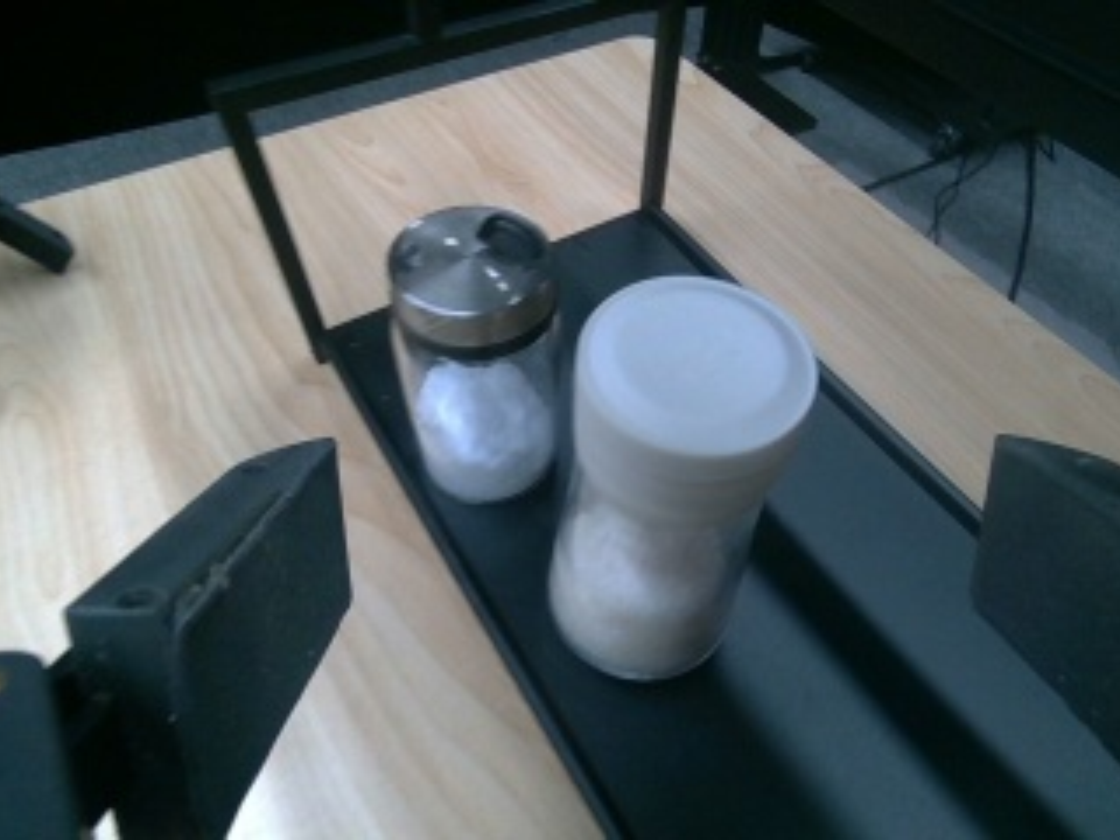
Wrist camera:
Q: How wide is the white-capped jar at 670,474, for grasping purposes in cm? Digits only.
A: 4.8
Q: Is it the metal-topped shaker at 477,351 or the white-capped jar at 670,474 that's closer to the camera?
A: white-capped jar
